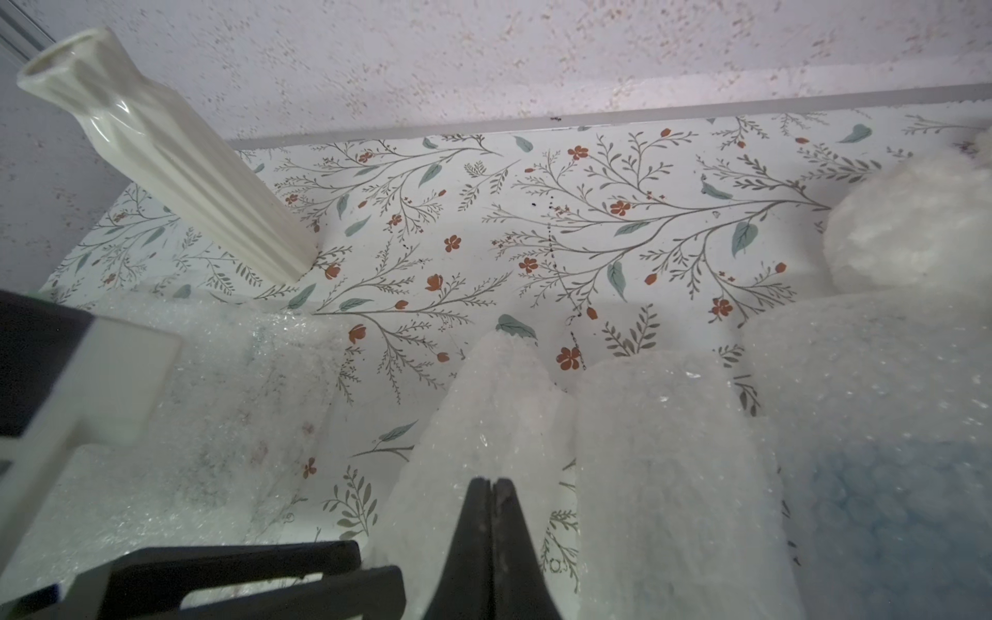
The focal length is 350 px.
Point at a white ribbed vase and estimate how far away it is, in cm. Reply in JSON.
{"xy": [173, 160], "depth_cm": 22.3}
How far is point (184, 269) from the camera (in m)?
0.374
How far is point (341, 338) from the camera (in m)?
0.281
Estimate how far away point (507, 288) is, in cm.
28.0
